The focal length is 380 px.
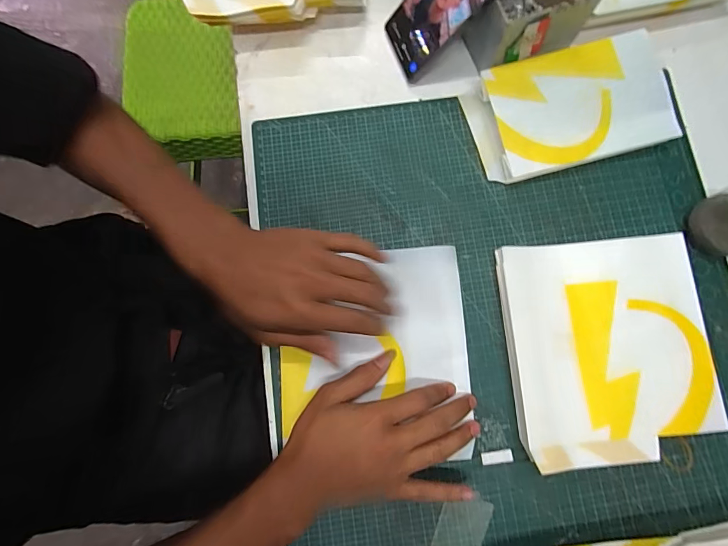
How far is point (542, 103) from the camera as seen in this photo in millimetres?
359

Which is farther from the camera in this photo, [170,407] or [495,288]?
[170,407]

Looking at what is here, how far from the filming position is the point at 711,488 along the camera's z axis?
32.6cm

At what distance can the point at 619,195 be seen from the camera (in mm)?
370

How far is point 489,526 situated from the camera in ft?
1.073

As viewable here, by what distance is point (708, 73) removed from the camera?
0.395 meters

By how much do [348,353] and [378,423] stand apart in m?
0.076

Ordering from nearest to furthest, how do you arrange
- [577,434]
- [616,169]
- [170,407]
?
[577,434] < [616,169] < [170,407]

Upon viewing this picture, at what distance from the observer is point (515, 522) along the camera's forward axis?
0.327 meters

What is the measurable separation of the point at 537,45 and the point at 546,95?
0.051 metres

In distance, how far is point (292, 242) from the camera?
0.299 m

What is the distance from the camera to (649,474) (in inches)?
12.99

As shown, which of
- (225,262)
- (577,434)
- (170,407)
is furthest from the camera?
(170,407)

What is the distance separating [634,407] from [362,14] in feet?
1.573

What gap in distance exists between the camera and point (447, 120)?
1.284 feet

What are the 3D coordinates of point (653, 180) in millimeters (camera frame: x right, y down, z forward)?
(295, -95, 372)

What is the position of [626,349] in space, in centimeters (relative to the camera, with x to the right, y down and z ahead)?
(23.5, 6.8, 33.1)

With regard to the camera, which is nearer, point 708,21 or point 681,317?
point 681,317

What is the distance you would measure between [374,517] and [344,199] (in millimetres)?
293

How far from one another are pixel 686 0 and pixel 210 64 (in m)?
0.677

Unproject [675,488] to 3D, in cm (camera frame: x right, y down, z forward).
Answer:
(27.4, 18.9, 32.6)

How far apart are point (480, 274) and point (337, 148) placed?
0.634 feet

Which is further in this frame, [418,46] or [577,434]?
[418,46]
